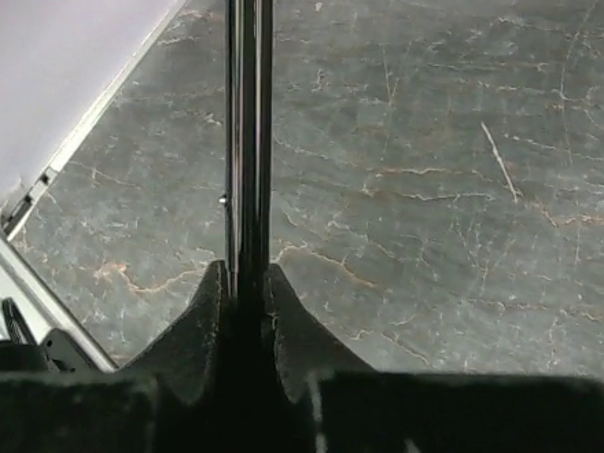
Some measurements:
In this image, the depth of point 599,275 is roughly 36.2 centimetres.
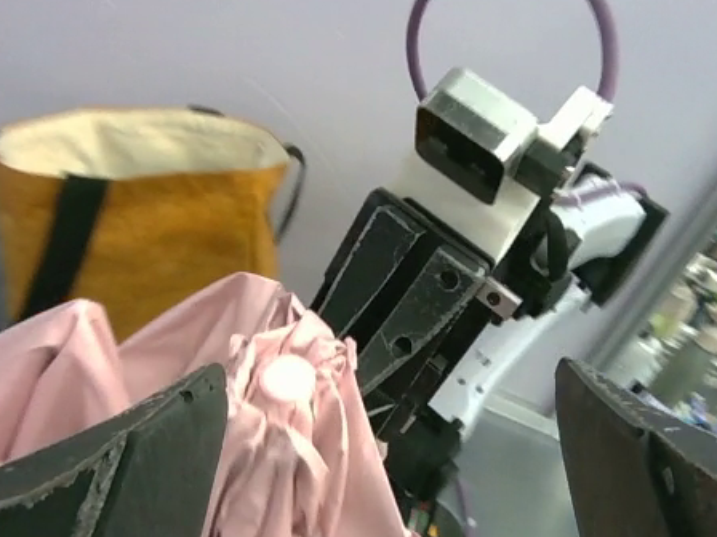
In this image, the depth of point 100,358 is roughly 22.4 centimetres.
